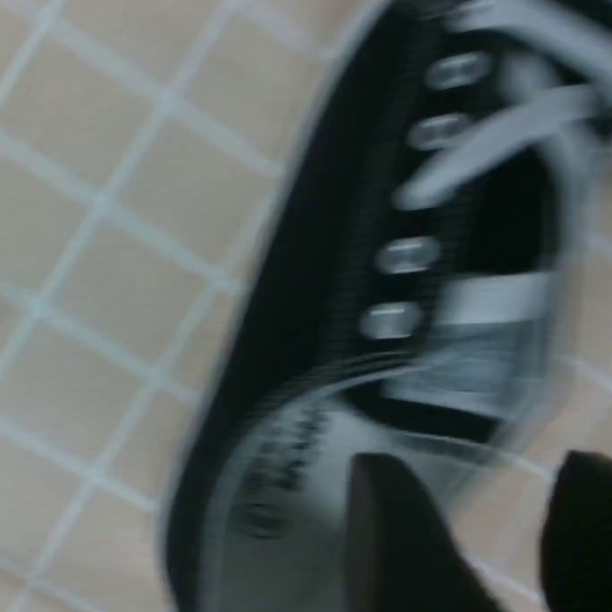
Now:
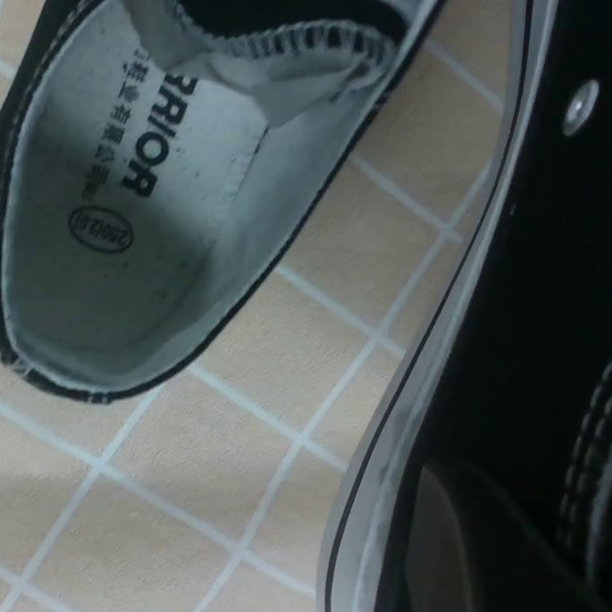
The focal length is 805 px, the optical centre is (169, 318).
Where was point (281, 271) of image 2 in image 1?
hidden
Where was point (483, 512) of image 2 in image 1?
on the gripper
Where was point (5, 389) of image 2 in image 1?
out of view
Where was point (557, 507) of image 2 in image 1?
on the gripper
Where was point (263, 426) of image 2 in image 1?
out of view
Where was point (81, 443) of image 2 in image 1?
out of view
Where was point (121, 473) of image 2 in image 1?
out of view
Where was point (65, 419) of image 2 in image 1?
out of view
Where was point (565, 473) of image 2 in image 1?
on the gripper
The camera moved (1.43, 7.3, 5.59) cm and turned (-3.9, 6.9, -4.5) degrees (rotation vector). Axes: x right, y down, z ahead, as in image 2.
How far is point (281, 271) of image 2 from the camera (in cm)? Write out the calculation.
Same point in image 1: hidden, so can't triangulate
Depth by eye: about 23.9 cm
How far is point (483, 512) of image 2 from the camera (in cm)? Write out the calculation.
Same point in image 1: it moves with the camera, so can't triangulate
Depth by eye: about 9.5 cm
